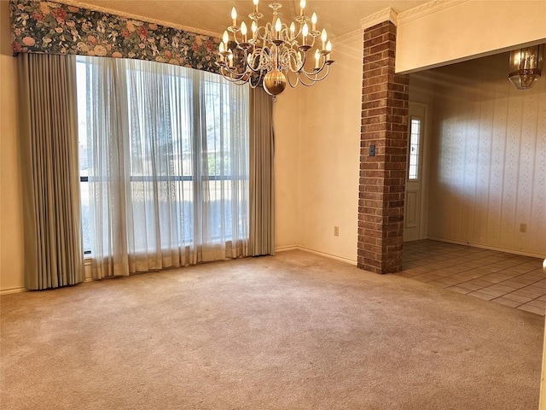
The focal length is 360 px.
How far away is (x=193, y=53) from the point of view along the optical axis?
3953 mm

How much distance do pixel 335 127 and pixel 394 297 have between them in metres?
2.23

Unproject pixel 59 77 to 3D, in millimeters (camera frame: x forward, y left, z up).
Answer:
(3314, 1962, 1171)

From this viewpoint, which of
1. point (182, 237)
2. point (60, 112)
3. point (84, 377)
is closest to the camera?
point (84, 377)

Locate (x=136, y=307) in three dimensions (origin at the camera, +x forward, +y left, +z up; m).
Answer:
(2.97, 1.12, -0.85)

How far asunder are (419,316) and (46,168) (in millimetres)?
3452

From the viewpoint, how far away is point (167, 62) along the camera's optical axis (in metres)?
3.80

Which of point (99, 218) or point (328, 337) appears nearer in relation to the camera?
point (328, 337)

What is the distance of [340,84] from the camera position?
14.4ft

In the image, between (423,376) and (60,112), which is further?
(60,112)

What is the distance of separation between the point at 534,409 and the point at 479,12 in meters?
2.98

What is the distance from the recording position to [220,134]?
4.32 metres

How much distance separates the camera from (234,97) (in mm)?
4398

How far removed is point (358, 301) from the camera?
3109mm

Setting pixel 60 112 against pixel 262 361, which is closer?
pixel 262 361

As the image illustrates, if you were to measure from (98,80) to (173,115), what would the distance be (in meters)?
0.79

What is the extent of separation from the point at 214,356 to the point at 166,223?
2.13 metres

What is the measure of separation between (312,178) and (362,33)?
1844mm

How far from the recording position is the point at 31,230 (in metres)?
3.28

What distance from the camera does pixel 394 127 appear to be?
3.88 m

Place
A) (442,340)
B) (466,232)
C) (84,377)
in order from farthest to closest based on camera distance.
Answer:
(466,232)
(442,340)
(84,377)

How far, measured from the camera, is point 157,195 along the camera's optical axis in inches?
155

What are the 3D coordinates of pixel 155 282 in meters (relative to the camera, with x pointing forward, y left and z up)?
(3.64, 1.18, -0.78)
